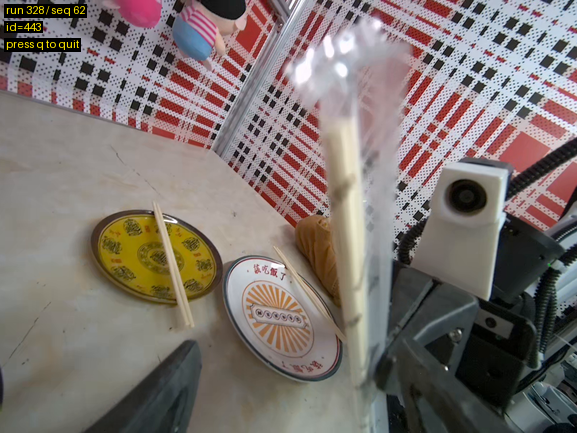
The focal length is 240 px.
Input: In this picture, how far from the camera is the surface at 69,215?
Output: From where the picture was taken, the surface at 69,215 is about 29.0 centimetres away.
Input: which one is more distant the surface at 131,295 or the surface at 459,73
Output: Of the pair the surface at 131,295 and the surface at 459,73, the one farther out is the surface at 459,73.
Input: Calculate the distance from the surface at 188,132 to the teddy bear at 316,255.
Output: distance from the surface at 188,132 to the teddy bear at 316,255 is roughly 53.8 centimetres
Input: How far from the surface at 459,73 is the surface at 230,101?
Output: The distance from the surface at 230,101 to the surface at 459,73 is 64.8 centimetres.
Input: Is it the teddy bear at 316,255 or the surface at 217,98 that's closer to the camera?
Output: Depth-wise, of the teddy bear at 316,255 and the surface at 217,98, the nearer is the teddy bear at 316,255.
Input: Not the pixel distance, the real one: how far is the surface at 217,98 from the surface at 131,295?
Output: The surface at 131,295 lies at a distance from the surface at 217,98 of about 65.5 centimetres.
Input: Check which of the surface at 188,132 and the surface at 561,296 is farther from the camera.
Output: Checking the surface at 188,132 against the surface at 561,296, the farther from the camera turns out to be the surface at 188,132.
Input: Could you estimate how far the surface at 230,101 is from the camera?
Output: The camera's distance to the surface at 230,101 comes out to 79.9 centimetres.
